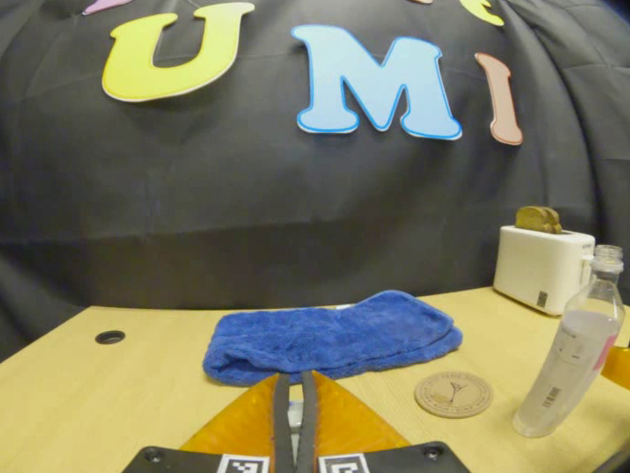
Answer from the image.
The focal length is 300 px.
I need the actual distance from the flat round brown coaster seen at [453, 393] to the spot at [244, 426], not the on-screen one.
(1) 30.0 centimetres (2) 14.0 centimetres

1

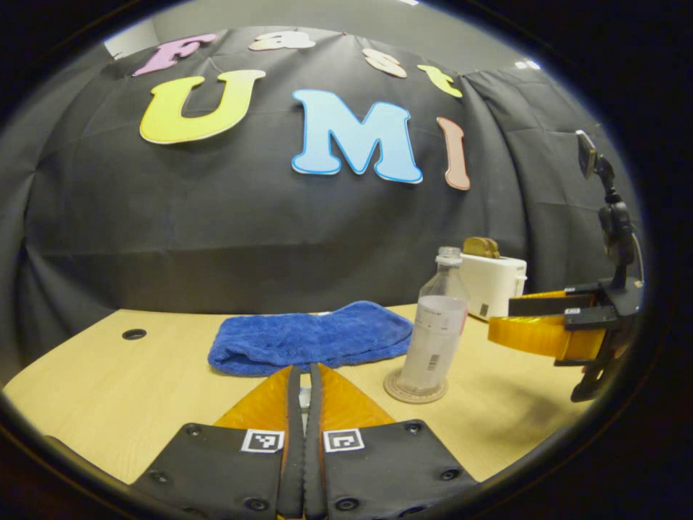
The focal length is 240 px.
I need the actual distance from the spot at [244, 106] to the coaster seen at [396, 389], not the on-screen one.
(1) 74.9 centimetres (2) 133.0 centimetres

1

